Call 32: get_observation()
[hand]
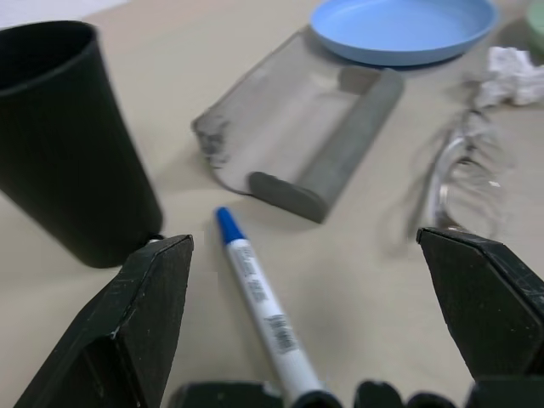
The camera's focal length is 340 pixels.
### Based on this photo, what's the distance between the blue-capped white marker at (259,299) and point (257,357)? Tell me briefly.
roughly 2.5 cm

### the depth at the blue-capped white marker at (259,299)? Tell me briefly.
Depth: 14.7 cm.

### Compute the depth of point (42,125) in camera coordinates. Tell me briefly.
Roughly 11.7 cm from the viewpoint.

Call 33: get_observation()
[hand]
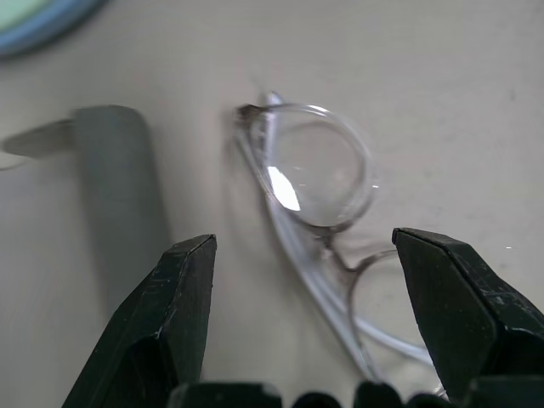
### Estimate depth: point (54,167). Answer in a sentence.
The camera is 13.2 cm from point (54,167).

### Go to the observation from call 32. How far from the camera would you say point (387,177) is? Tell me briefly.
Somewhere near 21.5 cm.

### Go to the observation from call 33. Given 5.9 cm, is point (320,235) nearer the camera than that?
Nope.

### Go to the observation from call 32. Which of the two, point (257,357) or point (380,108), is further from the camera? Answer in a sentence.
The farther one is point (380,108).

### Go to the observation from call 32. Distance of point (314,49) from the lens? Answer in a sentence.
It's about 33.3 cm away.

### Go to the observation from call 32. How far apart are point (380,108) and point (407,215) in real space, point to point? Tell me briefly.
Roughly 8.1 cm in a straight line.

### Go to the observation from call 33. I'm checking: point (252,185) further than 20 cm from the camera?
Nope.

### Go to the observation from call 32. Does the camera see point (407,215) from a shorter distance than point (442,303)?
Nope.

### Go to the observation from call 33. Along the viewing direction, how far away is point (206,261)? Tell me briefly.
Approximately 9.3 cm.

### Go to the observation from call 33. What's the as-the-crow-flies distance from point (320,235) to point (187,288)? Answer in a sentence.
They're about 7.2 cm apart.

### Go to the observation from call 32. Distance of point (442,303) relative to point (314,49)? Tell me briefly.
About 30.3 cm, straight-line.

